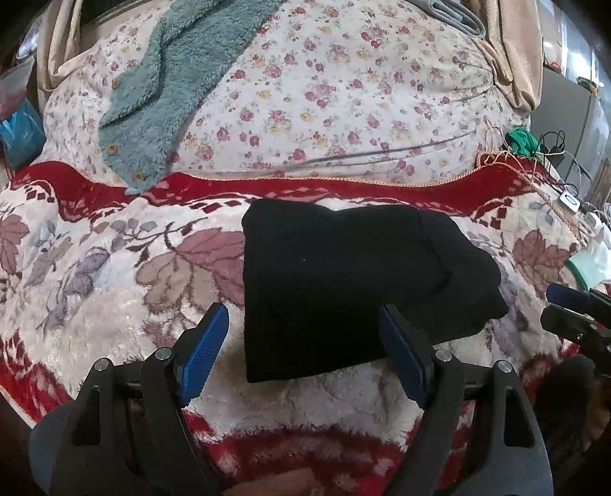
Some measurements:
[request] If you stretched a string from point (x=197, y=137) straight to point (x=340, y=196), how long would it be?
(A) 19 centimeters
(B) 12 centimeters
(C) 50 centimeters
(D) 31 centimeters
[reply] (D)
[request] Quick check: how far is point (x=153, y=132) from point (x=270, y=109)?
(A) 58 centimeters
(B) 38 centimeters
(C) 25 centimeters
[reply] (C)
[request] In this picture, how far from the camera is point (x=153, y=132)?
(A) 61 centimeters
(B) 36 centimeters
[reply] (B)
[request] how far away is point (x=197, y=137) from the camera in this shot
(A) 26 centimeters
(B) 62 centimeters
(C) 17 centimeters
(D) 40 centimeters
[reply] (D)
[request] how about point (x=310, y=49), is it farther than 20 centimeters from the camera
(A) No
(B) Yes
[reply] (B)
[request] If you measured from the camera, how much farther would point (x=340, y=196) be than point (x=388, y=336)?
(A) 28 centimeters
(B) 4 centimeters
(C) 8 centimeters
(D) 15 centimeters
[reply] (A)
[request] Depth estimate for point (x=434, y=73), please.
(A) 21 centimeters
(B) 11 centimeters
(C) 40 centimeters
(D) 6 centimeters
[reply] (C)
